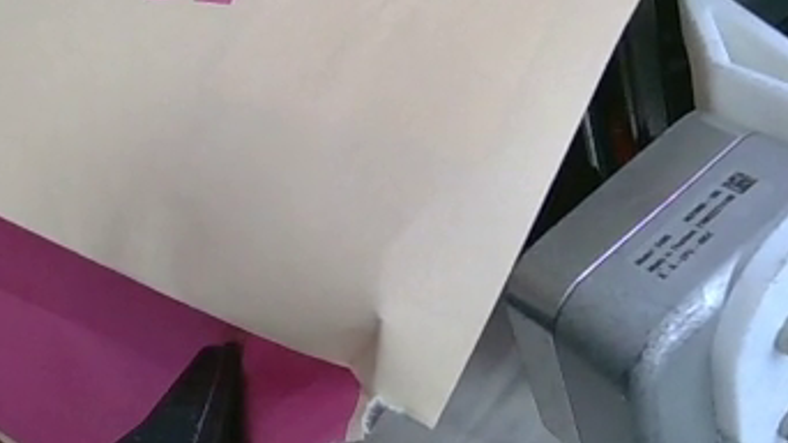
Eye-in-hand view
Would you say the paper bag located at <259, 91> is less than 100 mm from the gripper's fingertips?
Yes
